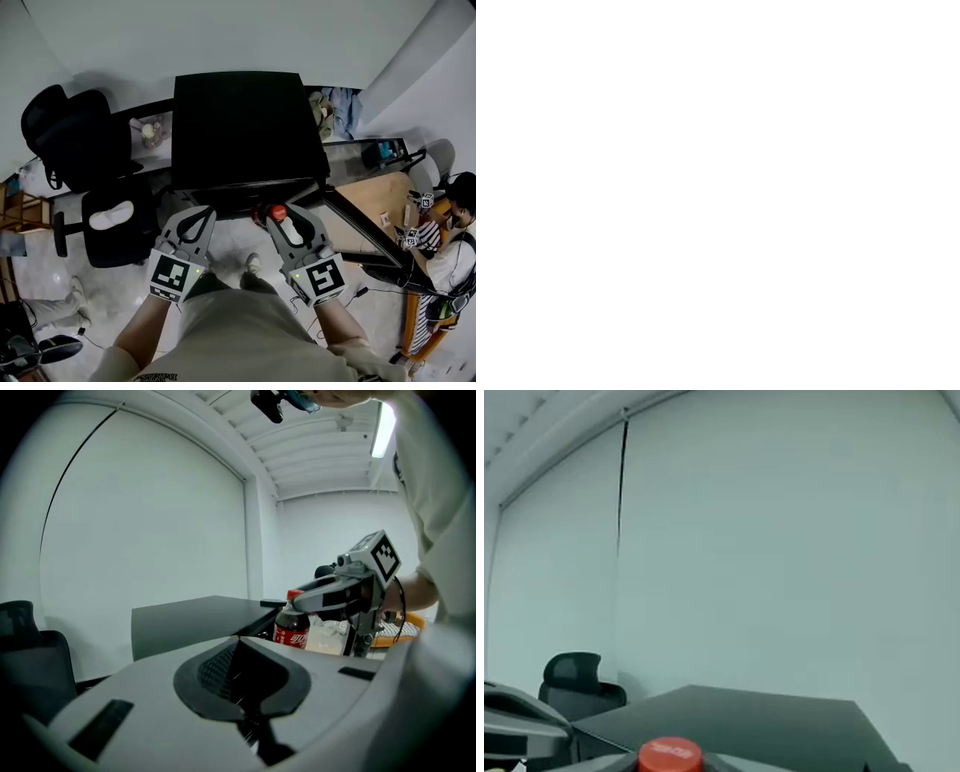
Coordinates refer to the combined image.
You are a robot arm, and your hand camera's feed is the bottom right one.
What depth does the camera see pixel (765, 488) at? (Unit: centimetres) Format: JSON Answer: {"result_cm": 92.2}
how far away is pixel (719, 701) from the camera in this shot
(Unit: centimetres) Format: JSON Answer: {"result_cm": 37.4}
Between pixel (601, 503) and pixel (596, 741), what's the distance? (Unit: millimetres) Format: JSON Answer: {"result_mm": 1337}
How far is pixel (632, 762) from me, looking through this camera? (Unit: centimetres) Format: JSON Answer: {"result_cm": 6.9}
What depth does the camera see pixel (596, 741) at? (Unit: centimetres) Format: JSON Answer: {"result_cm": 17.4}
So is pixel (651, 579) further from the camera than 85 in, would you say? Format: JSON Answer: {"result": false}
